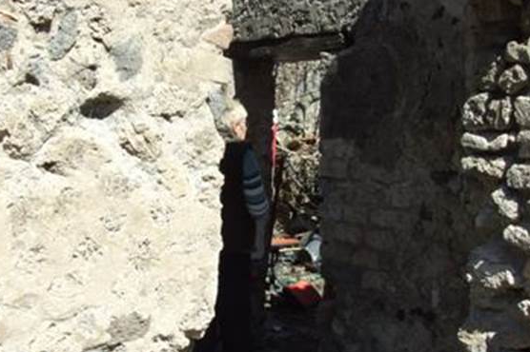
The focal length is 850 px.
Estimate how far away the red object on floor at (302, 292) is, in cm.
709.2
